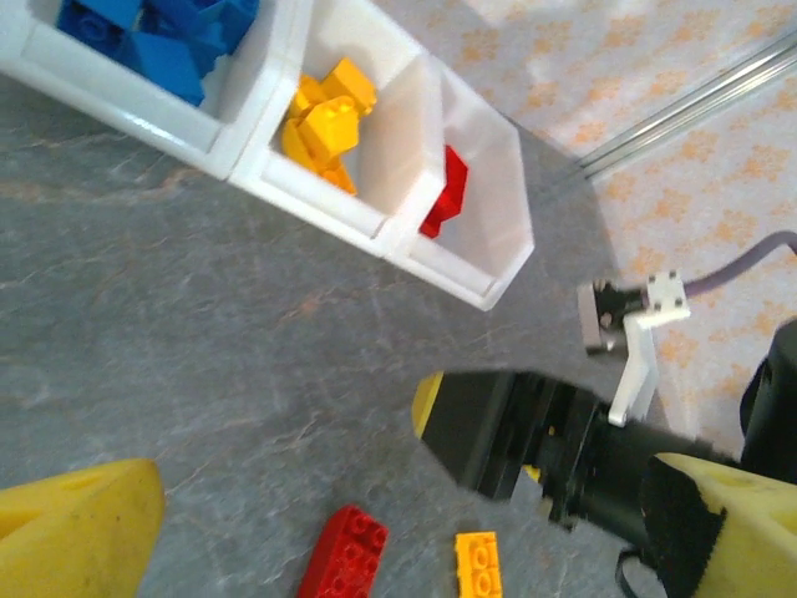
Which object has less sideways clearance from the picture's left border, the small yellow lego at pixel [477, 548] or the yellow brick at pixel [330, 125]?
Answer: the yellow brick
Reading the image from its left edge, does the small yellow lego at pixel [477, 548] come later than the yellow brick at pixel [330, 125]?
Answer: yes
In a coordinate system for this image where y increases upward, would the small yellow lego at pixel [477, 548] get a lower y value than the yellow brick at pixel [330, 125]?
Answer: yes
